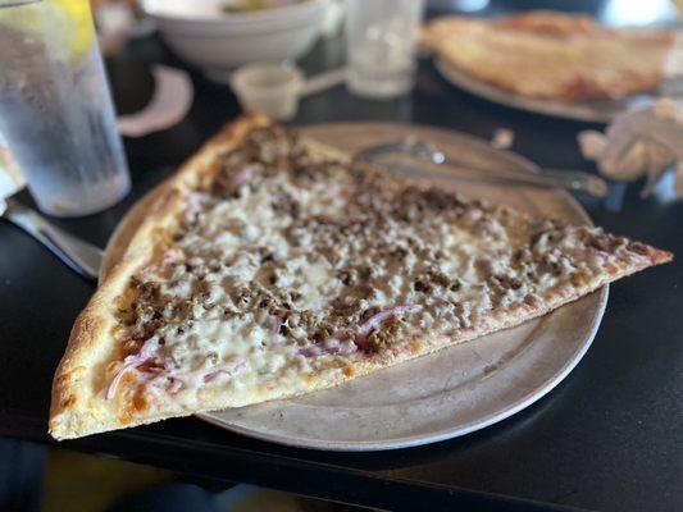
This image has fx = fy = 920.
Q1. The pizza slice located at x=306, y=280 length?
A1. 33.9cm

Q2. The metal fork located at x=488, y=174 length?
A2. 16.8cm

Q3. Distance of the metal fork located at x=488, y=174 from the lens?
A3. 62.9cm

